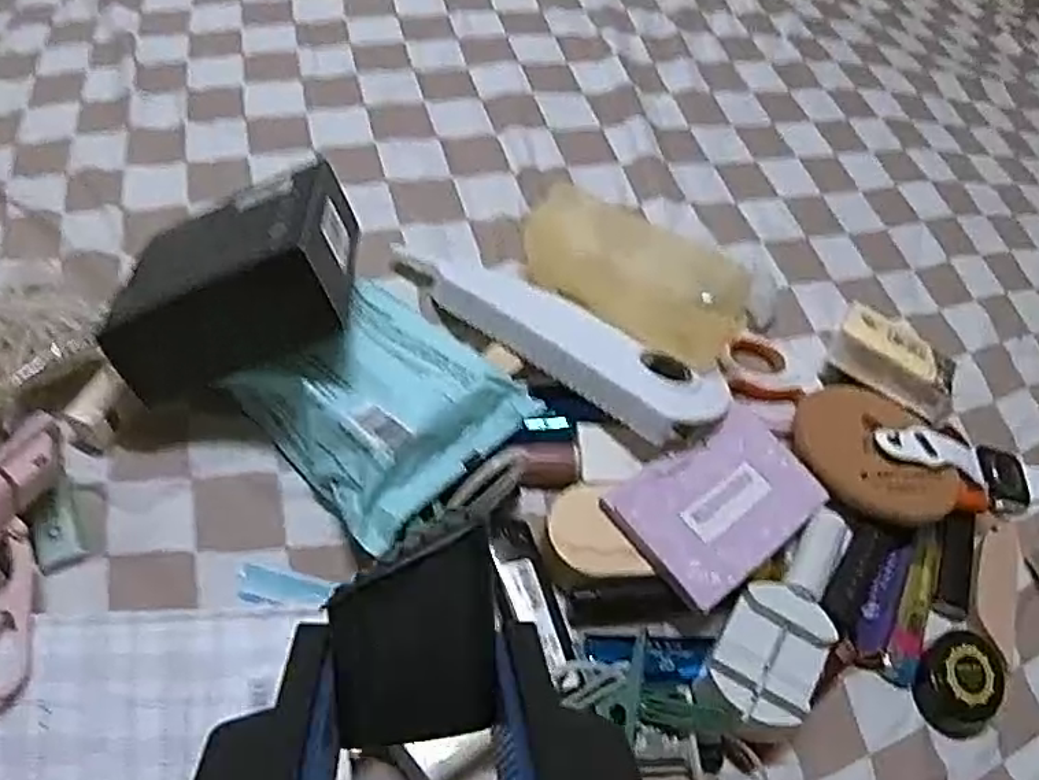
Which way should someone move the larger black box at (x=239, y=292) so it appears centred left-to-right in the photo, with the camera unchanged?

right

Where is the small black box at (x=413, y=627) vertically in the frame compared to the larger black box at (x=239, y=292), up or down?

down

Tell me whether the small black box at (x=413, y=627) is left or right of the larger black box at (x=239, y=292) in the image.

right

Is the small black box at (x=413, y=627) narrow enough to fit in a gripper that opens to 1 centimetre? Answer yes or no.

No.

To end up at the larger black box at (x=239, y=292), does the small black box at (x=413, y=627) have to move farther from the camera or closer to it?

farther

